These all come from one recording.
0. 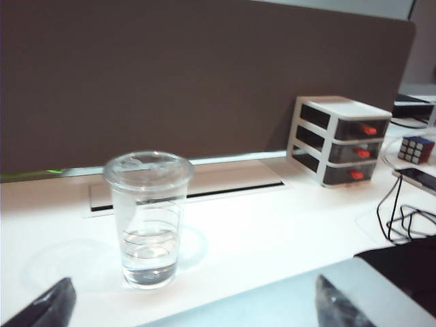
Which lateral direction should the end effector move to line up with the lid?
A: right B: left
B: left
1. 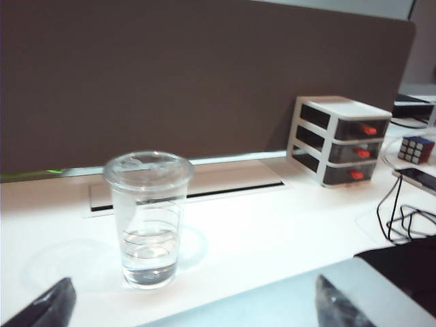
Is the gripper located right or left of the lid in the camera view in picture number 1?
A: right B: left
A: right
